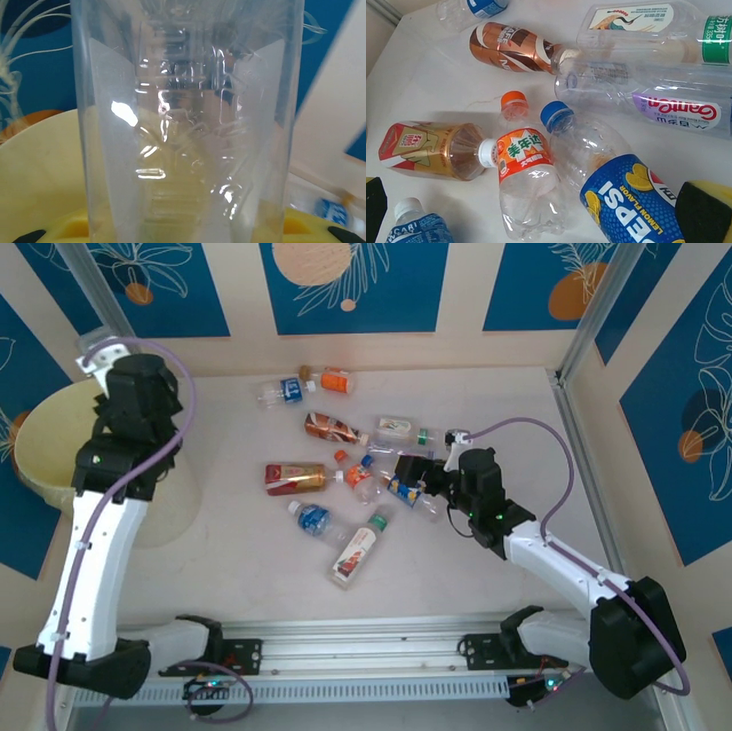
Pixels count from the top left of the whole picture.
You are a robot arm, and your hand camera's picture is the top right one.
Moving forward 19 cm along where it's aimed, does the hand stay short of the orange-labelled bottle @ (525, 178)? No.
